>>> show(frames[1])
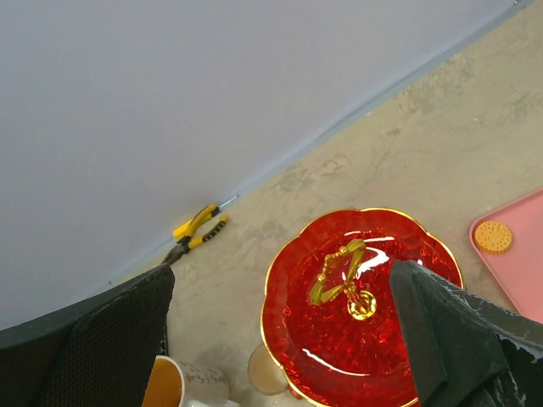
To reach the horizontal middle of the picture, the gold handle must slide left.
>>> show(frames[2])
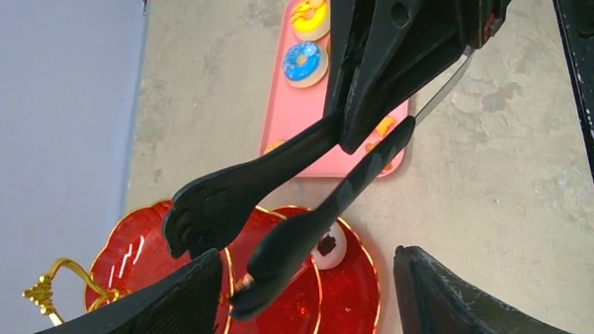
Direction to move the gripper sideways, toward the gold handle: left.
